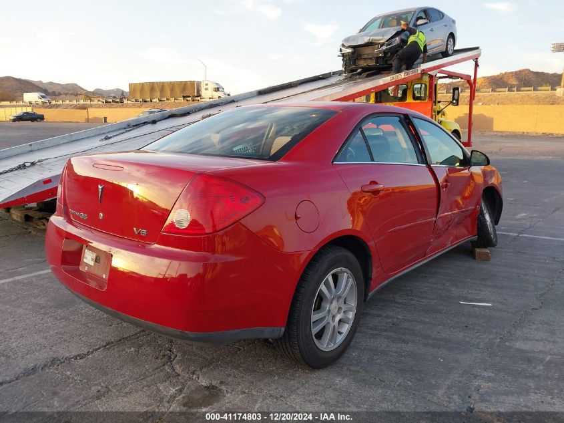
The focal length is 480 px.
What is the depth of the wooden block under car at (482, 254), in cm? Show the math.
Edge pixels: (473, 254), (490, 254)
True size ≈ 18.5 cm
Size in the image = 490 − 473 = 17 px
Depth = focal length × true size ÷ size in the image = 480 × 18.5 ÷ 17 = 522.4 cm
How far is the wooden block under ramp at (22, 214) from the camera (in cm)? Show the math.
Edge pixels: (9, 212), (34, 212)
True size ≈ 33.5 cm
Size in the image = 34 − 9 = 25 px
Depth = focal length × true size ÷ size in the image = 480 × 33.5 ÷ 25 = 643.2 cm
